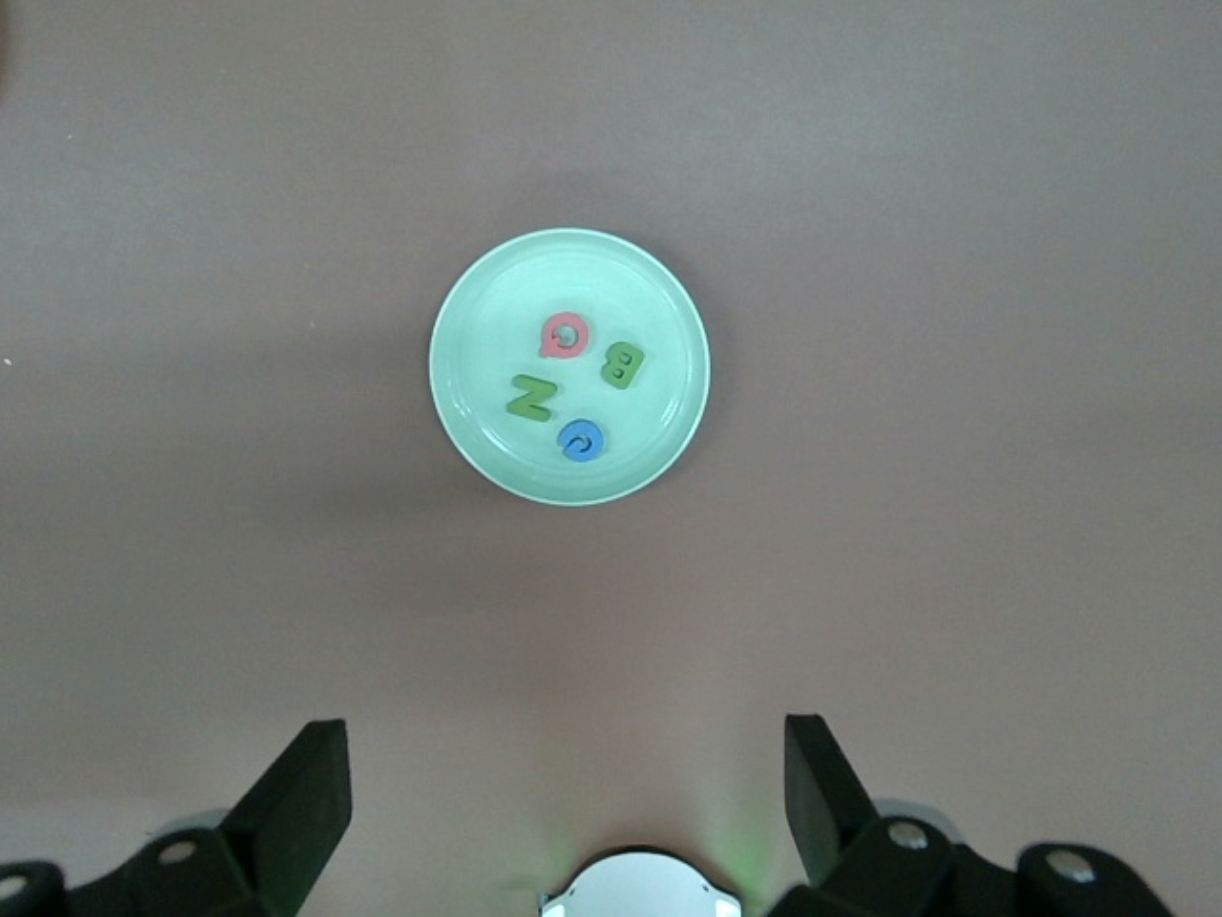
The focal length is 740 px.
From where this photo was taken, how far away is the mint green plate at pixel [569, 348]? 53.6 centimeters
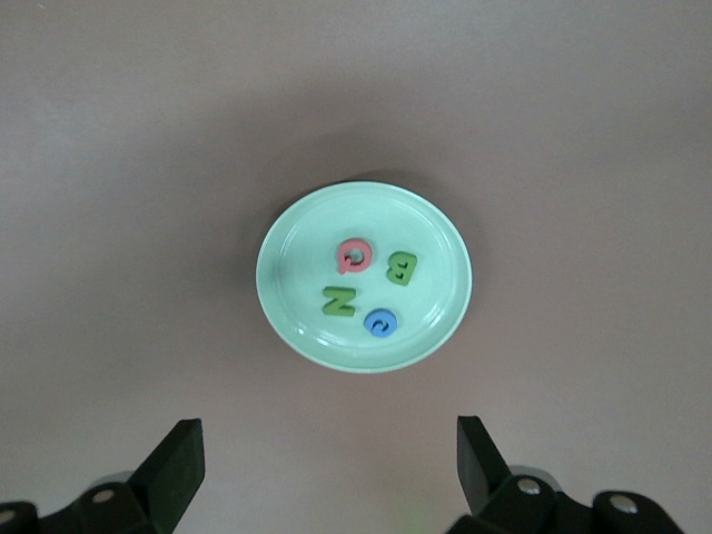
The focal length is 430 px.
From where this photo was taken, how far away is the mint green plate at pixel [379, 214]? 39.2 centimeters
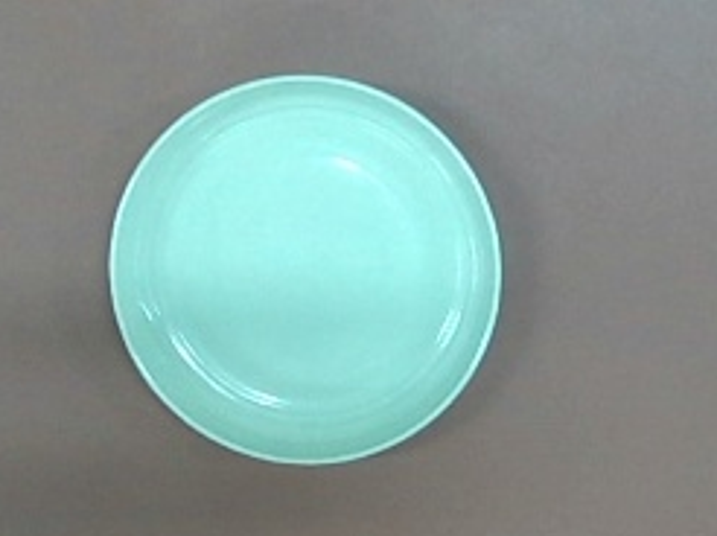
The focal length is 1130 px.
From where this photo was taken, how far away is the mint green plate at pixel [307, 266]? 59.2 centimeters
